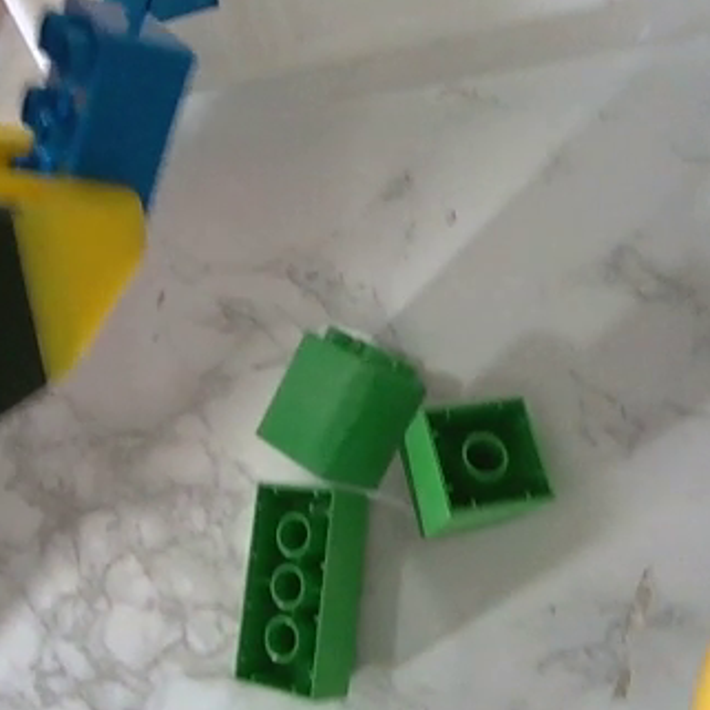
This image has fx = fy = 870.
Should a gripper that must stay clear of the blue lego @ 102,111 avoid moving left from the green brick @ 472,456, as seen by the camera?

Yes.

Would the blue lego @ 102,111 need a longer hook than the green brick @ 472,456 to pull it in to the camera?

No.

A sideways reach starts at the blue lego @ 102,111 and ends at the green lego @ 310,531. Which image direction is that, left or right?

Right.

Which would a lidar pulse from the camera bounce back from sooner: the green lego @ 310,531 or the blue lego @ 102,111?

The blue lego.

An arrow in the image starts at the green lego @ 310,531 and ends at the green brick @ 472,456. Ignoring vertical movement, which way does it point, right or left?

Right.

